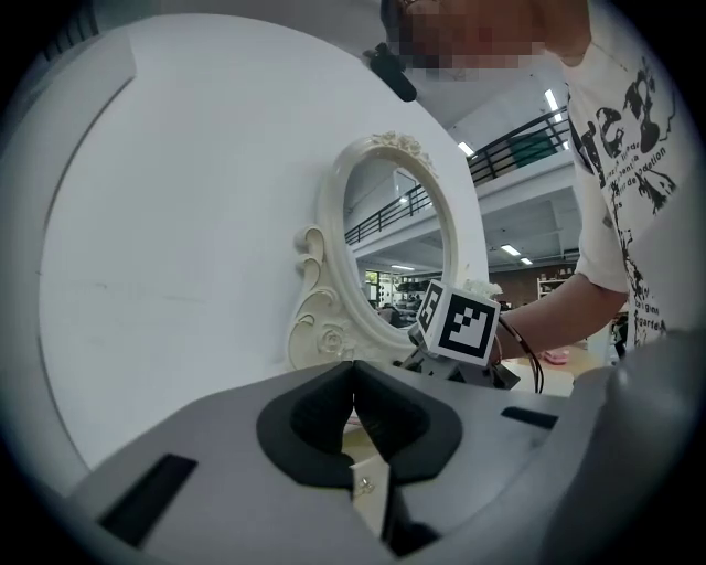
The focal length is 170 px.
What depth does the camera see the surface at 220,155 at?
A: 0.74 m B: 0.48 m C: 0.31 m D: 1.15 m
C

Is it the surface at 311,275 or the surface at 320,180 that's farther from the camera?
A: the surface at 311,275 B: the surface at 320,180
B

need distance the surface at 472,221 to the surface at 320,180
A: 0.17 m B: 0.38 m C: 0.82 m
C

Is the surface at 222,266 more remote from the camera than the surface at 458,252?
A: Yes B: No
B

What depth would a depth sensor at the camera report for the surface at 496,205?
A: 3.08 m B: 9.57 m C: 1.74 m D: 5.43 m
C

What depth does the camera see the surface at 472,221 at?
A: 0.75 m B: 2.57 m C: 0.41 m D: 1.39 m
A

